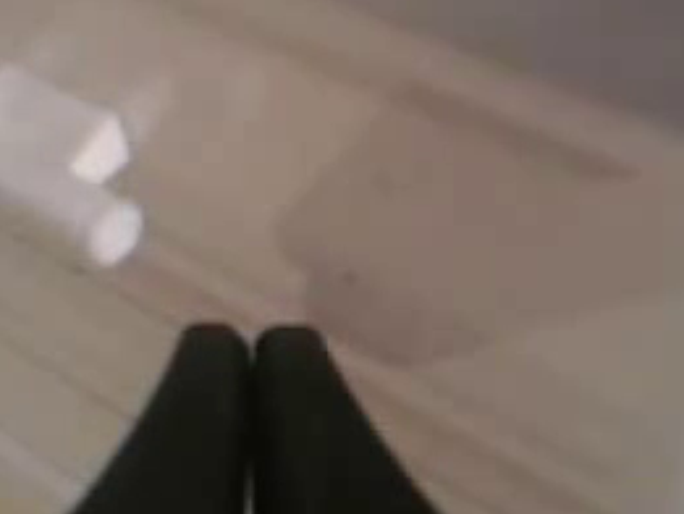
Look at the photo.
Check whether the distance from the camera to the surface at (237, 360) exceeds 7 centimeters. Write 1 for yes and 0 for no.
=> 1
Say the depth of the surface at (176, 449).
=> 9.3 centimeters
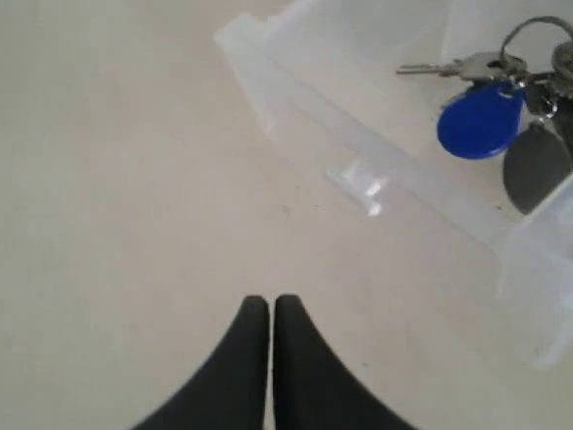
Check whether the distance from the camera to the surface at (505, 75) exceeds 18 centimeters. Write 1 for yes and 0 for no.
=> 1
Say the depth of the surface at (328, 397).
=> 7.5 centimeters
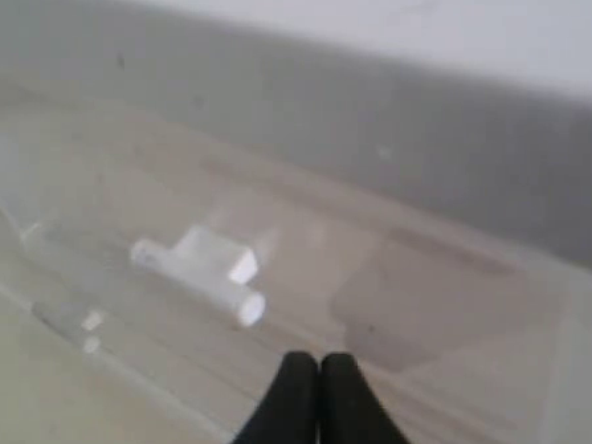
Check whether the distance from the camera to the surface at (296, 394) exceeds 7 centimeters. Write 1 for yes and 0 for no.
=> 1
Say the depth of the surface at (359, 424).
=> 8.8 centimeters
